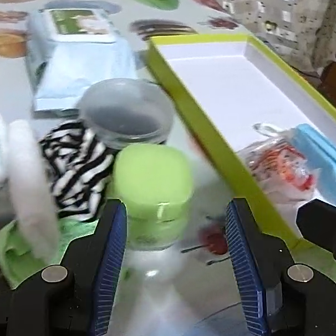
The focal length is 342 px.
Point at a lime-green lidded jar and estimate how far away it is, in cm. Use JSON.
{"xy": [154, 187], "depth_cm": 19.4}
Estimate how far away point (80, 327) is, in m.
0.064
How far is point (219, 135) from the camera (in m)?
0.283
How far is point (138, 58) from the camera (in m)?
0.416
